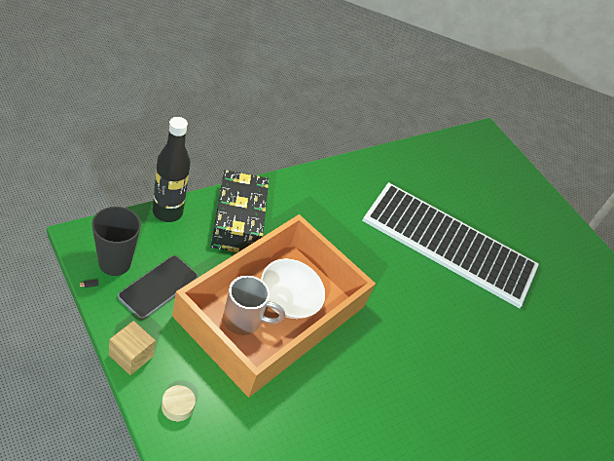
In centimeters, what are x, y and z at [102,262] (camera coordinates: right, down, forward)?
(-35.9, 5.6, 128.7)

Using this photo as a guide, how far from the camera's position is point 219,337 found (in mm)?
1197

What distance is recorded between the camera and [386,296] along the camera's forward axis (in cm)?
142.3

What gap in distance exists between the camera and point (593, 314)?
1.514 meters

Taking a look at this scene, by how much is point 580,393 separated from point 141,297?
0.821 metres

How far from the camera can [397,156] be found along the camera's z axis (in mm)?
1692

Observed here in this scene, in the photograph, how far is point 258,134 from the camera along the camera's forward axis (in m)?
2.719

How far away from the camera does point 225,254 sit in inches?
55.15

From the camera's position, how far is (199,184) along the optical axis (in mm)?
2497

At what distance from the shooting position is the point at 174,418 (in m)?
1.160

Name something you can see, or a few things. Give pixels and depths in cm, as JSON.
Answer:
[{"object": "box", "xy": [239, 211], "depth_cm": 139.8}, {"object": "bowl", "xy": [294, 288], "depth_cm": 137.5}, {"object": "bottle", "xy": [172, 174], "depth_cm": 132.2}, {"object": "cup", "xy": [116, 230], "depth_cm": 131.1}]

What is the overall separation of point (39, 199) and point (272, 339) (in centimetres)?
130.7

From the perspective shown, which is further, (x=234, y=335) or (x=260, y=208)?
(x=260, y=208)

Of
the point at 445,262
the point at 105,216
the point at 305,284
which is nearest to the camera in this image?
the point at 105,216

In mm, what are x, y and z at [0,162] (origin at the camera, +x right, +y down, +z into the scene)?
(-993, -221, 2366)

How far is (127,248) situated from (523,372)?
754 millimetres

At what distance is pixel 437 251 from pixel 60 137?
1.522 m

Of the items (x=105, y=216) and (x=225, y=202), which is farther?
(x=225, y=202)
